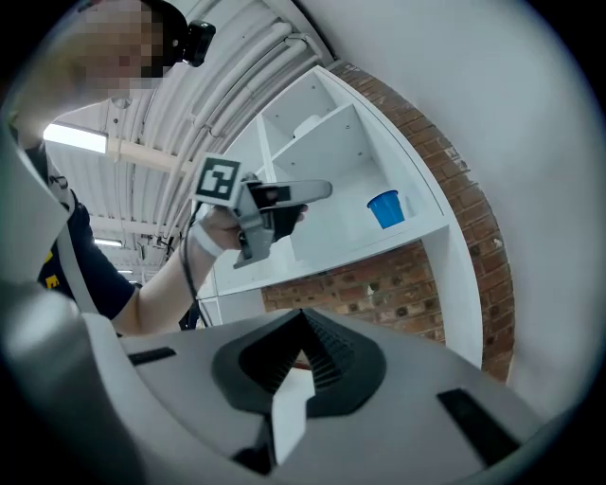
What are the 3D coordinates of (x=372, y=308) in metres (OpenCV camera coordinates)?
(0.265, 0.263, 0.483)

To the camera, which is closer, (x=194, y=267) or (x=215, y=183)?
(x=215, y=183)

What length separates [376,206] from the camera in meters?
0.276

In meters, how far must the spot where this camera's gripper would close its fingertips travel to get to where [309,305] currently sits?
0.587

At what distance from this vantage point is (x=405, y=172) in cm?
21.4

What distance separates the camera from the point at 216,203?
0.155 m

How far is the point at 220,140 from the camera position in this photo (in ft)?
3.508

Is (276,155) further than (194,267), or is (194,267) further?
(276,155)

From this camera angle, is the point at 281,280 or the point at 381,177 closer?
the point at 281,280

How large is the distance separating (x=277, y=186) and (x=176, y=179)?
1942mm

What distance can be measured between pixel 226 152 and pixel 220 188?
2.072 ft

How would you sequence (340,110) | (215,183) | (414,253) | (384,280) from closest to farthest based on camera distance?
(215,183) → (340,110) → (414,253) → (384,280)

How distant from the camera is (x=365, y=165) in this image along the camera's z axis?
461mm

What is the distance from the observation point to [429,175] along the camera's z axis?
16.9cm

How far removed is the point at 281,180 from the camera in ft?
1.237

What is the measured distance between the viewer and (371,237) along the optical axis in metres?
0.216

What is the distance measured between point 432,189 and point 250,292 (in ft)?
2.359

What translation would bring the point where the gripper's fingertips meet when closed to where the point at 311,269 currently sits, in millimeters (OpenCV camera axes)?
(22, 6, 167)

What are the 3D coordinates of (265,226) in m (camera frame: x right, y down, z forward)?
(-0.054, -0.018, 0.201)

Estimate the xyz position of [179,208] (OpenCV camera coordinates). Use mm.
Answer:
(-1999, -493, 1855)

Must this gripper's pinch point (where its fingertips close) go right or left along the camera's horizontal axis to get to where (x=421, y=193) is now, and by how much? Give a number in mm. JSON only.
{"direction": "right", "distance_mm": 198}

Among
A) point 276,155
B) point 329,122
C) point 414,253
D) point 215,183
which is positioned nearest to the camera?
point 215,183

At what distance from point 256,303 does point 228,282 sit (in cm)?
17.0

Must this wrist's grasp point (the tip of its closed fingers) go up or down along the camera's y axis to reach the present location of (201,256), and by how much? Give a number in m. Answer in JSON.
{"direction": "up", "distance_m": 0.028}

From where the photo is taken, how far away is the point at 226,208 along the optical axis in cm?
17.9

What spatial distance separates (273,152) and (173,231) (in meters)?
3.255
